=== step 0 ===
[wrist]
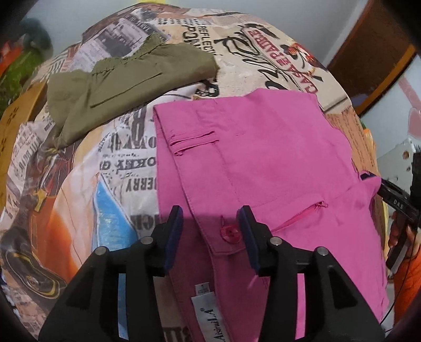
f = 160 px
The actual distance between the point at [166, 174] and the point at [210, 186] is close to 0.040 m.
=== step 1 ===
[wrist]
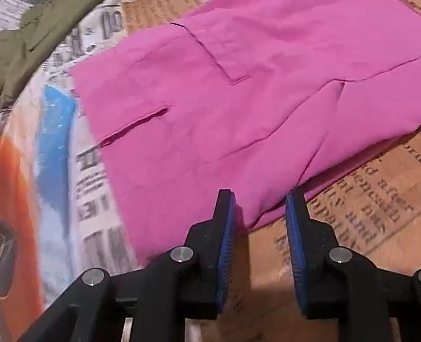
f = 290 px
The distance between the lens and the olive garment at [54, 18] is 0.354 m.
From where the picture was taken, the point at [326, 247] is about 0.082 m away.
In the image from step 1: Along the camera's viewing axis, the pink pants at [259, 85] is 0.189 m out.
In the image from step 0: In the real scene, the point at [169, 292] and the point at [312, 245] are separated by 0.134 m, point to point.
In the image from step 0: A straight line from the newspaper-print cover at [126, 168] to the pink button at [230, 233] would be 0.113 m long.
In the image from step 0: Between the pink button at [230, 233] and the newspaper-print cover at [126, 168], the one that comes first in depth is the pink button.
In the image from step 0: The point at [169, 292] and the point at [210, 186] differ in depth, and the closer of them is the point at [169, 292].
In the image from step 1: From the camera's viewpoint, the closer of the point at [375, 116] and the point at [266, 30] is the point at [375, 116].
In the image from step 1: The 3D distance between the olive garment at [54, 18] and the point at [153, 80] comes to 0.300 m.
